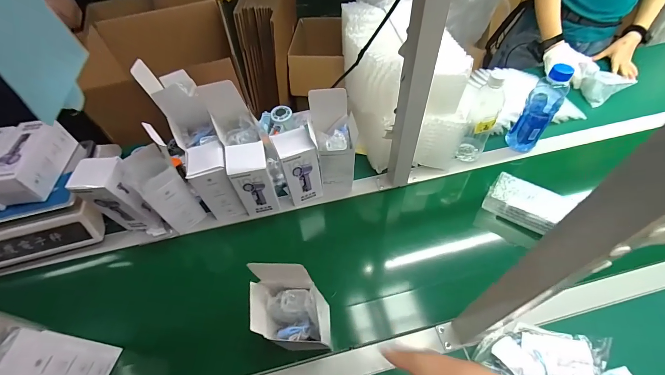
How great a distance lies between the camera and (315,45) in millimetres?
1847

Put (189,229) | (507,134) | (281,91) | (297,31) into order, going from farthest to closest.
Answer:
(297,31), (281,91), (507,134), (189,229)

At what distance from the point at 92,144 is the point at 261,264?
57.9 cm

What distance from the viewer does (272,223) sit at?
0.83 m

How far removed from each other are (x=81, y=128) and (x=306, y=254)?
626 mm

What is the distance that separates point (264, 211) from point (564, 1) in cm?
107.7

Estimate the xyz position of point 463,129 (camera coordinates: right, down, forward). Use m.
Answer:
(0.295, -0.130, 0.674)

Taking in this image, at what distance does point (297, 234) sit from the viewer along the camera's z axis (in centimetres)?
85.0

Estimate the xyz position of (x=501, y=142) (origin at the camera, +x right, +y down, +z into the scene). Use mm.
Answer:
(445, -117, 787)

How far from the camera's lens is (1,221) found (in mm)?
566

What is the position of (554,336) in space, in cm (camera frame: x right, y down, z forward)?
(37.1, 24.9, 50.1)

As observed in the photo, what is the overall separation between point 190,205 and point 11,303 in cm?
48.6

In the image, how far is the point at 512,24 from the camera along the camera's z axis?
1.09m

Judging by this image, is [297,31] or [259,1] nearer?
[259,1]

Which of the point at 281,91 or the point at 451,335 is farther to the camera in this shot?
the point at 281,91

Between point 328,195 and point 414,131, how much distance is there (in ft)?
0.81

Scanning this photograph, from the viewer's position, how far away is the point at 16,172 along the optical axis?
540 millimetres

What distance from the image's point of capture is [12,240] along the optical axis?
580 millimetres

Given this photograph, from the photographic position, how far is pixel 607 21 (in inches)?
36.18

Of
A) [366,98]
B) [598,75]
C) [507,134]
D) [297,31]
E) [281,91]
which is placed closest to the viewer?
[366,98]

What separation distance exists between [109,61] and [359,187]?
923 mm

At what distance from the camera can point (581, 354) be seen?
47.9 cm

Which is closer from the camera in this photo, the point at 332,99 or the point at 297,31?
the point at 332,99
